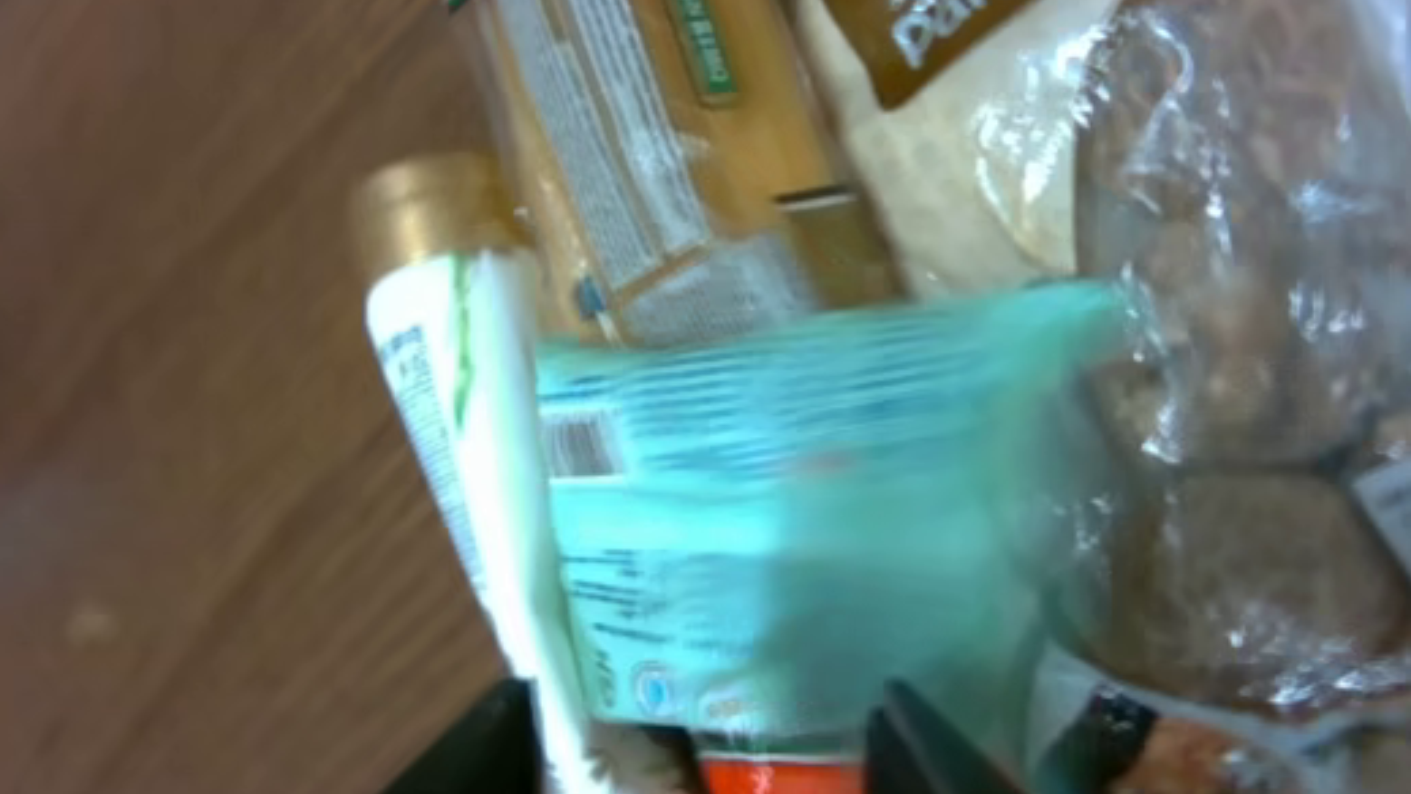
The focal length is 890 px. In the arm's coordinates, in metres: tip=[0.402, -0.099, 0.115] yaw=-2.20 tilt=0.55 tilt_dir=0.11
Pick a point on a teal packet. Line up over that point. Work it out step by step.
Teal packet: pixel (833, 474)
Where the gripper would land: (842, 594)
Error right in the picture ≈ -0.002 m
Error up in the picture ≈ 0.021 m
Picture right, in the arm's axes = (cos(yaw), sin(yaw)) = (cos(-2.20), sin(-2.20)) = (-0.589, -0.808)
Picture up, in the arm's axes = (-sin(yaw), cos(yaw)) = (0.808, -0.589)
Move = error right · picture right + error up · picture up = -0.002 · (-0.589, -0.808) + 0.021 · (0.808, -0.589) = (0.018, -0.011) m
Target = tip + move = (0.402, -0.099) + (0.018, -0.011) = (0.420, -0.110) m
Distance to move = √(0.018² + (-0.011)²) = 0.021 m
Lined up already (within 0.02 m)? 0.021 ≥ 0.02, so no
